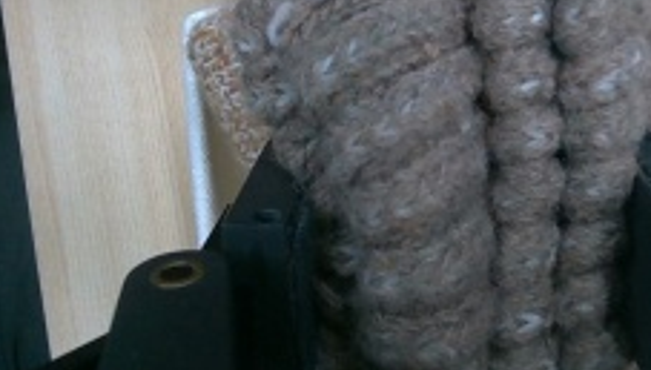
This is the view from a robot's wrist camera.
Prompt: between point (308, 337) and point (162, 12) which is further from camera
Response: Point (162, 12)

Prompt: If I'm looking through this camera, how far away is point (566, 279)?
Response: 3.3 in

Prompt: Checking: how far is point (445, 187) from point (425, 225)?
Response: 0.2 in

